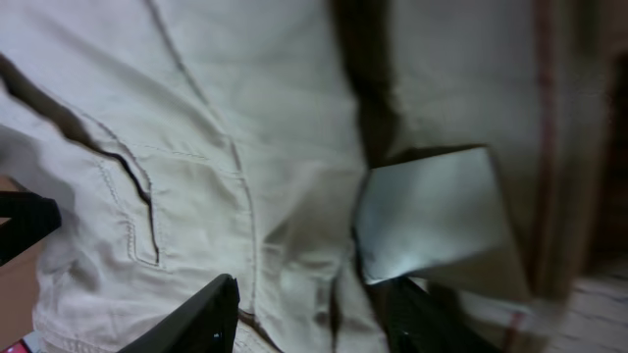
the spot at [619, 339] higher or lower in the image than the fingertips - Lower.
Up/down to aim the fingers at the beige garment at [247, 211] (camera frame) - Up.
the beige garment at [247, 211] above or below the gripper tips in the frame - Above.
